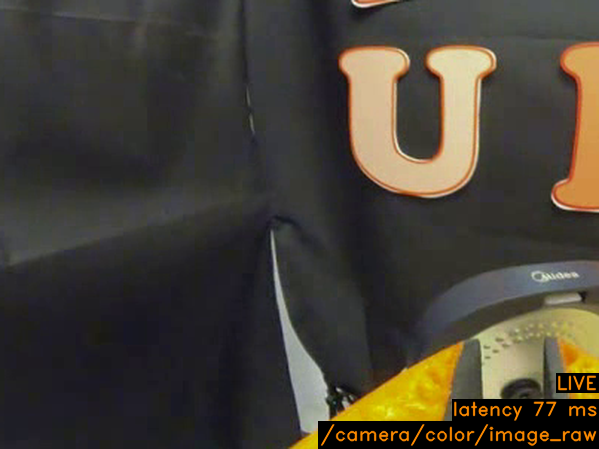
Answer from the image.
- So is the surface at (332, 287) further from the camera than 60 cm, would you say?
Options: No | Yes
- Yes
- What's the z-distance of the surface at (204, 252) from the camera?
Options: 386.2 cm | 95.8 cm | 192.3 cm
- 95.8 cm
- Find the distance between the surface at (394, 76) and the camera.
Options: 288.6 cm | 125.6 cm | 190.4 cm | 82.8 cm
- 82.8 cm
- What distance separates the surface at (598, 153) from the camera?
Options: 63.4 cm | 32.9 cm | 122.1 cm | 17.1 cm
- 63.4 cm
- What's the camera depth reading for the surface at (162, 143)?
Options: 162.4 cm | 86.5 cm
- 86.5 cm
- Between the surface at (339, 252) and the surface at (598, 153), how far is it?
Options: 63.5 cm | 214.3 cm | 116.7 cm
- 63.5 cm
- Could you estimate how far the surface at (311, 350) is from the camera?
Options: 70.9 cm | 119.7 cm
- 119.7 cm
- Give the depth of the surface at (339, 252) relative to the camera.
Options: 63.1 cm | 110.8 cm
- 110.8 cm
